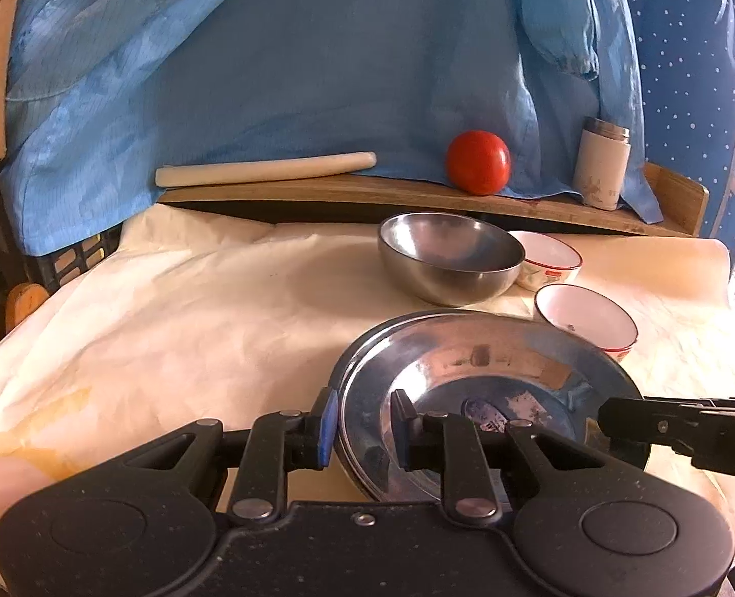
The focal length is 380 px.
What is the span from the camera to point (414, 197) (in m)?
0.354

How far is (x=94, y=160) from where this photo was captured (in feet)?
0.825

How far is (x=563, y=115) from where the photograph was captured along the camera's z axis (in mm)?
382

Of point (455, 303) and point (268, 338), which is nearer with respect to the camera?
point (268, 338)

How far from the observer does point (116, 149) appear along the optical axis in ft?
0.892

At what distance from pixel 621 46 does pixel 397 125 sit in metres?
0.311

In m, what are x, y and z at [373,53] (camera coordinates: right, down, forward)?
(0.007, -0.259, 0.341)

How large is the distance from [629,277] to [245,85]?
0.472 m

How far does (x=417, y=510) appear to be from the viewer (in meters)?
0.060

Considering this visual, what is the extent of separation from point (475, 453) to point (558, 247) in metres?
0.344

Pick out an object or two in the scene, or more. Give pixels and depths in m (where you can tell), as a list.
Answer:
- steel bowl (449, 261)
- shiny steel plate (462, 364): 0.204 m

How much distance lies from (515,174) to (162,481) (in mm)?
448

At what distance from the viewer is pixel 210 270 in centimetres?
32.6

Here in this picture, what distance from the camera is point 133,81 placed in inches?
8.58

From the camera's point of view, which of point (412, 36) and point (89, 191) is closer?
point (89, 191)

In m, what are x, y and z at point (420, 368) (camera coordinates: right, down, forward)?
(0.027, 0.036, 0.195)

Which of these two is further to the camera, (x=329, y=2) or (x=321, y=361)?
(x=329, y=2)

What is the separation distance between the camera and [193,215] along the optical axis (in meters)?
0.360
